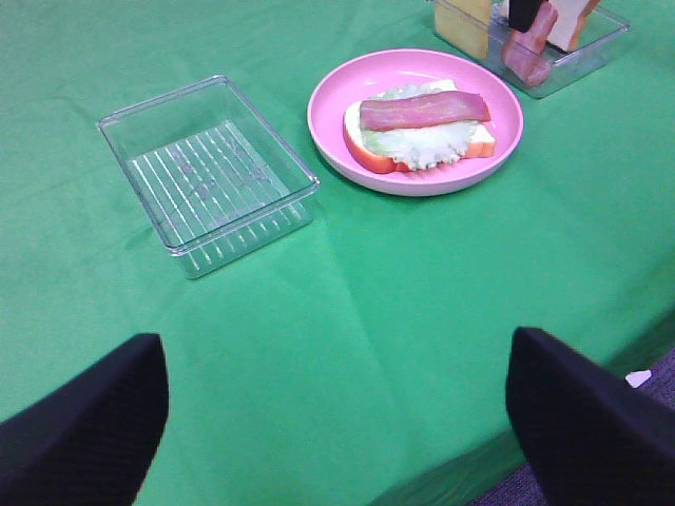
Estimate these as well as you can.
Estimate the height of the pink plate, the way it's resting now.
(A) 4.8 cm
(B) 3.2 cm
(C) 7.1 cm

B

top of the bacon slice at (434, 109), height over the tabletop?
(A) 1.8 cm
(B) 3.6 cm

B

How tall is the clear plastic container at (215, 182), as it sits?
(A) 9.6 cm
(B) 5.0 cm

B

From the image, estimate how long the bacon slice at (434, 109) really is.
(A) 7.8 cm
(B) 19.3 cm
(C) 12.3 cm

C

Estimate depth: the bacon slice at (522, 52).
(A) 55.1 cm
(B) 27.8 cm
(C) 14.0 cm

A

